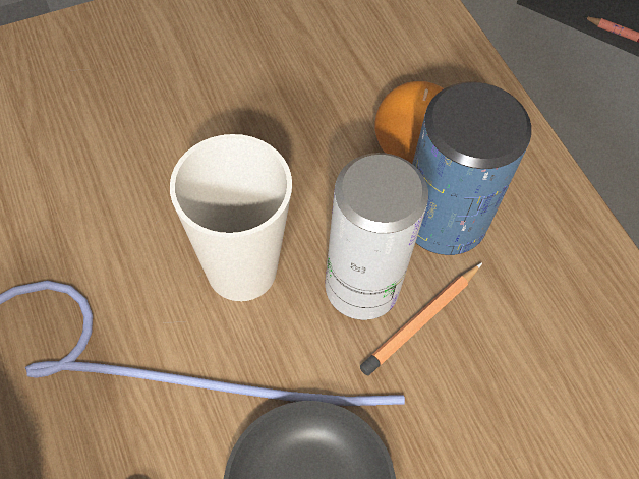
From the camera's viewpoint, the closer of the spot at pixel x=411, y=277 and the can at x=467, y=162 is the can at x=467, y=162.
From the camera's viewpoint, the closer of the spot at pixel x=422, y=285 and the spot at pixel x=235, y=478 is the spot at pixel x=235, y=478.
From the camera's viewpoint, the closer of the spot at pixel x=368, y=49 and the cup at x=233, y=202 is the cup at x=233, y=202.
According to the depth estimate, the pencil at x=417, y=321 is 52.0 cm from the camera.
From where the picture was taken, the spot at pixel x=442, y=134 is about 45.5 cm away.
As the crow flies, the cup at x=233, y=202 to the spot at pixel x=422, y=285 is 14.8 cm.
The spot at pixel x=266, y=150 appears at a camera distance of 45.7 cm.
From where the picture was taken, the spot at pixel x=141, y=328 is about 51.9 cm away.
